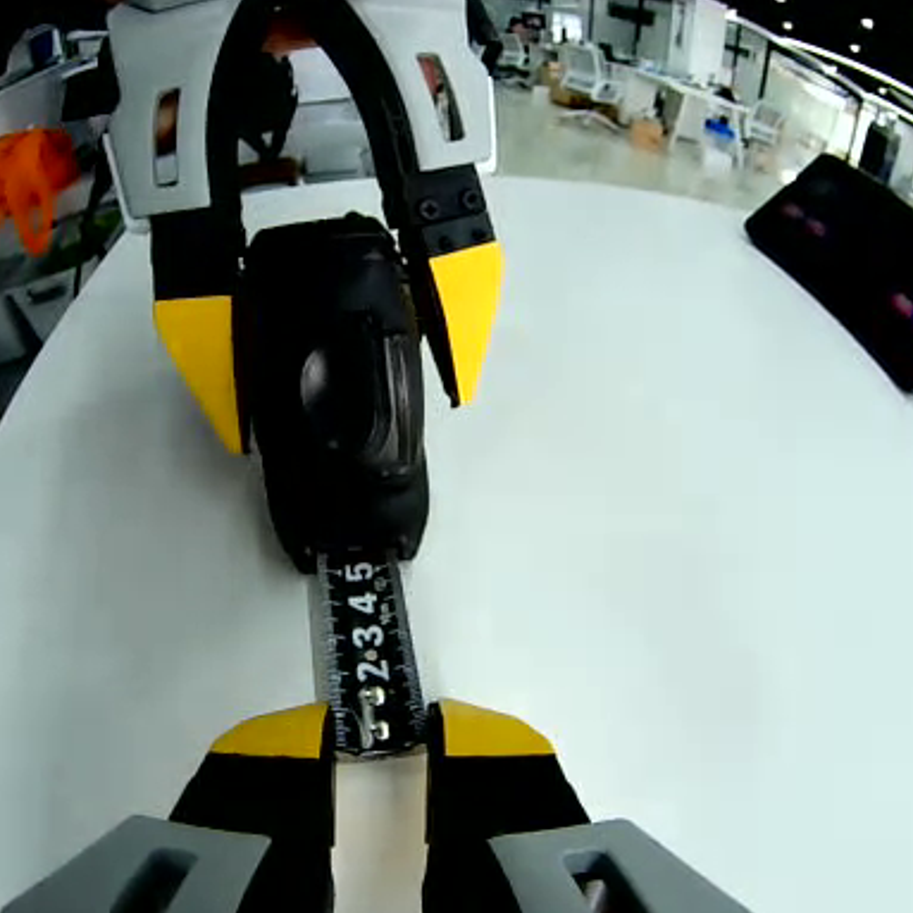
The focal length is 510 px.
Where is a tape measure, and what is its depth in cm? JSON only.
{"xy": [373, 694], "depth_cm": 11.7}
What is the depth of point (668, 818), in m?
0.095
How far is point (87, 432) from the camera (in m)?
0.202
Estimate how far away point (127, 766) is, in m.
0.112
